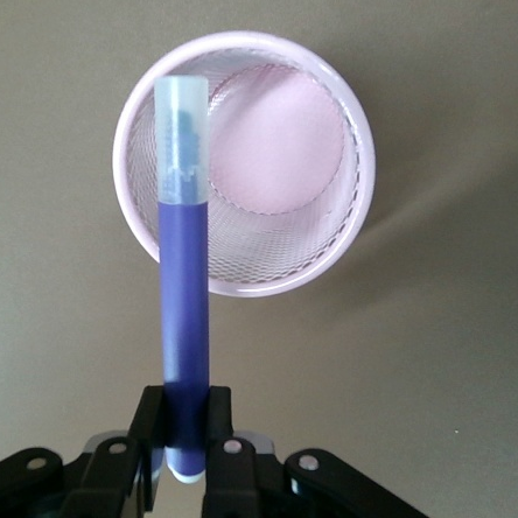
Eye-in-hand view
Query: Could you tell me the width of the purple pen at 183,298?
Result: 1.5 centimeters
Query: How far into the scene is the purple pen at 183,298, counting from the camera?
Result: 14.1 centimeters
